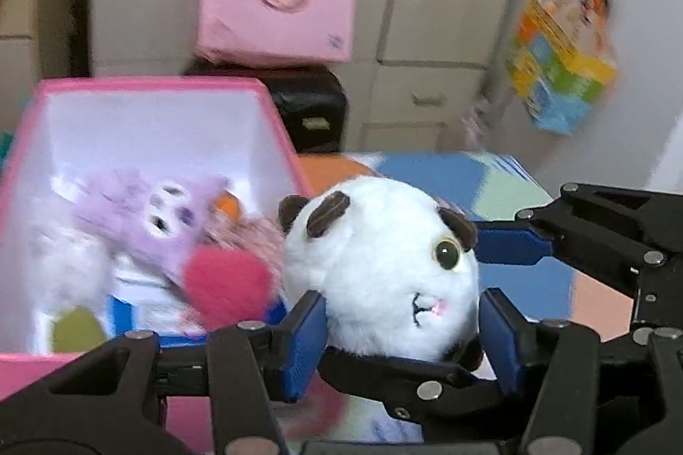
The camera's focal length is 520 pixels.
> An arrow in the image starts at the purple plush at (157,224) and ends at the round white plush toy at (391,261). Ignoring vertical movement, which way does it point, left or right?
Right
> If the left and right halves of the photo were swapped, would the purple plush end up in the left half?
No
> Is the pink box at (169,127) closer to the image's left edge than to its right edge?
Yes
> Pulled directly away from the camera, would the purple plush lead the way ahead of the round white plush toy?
Yes
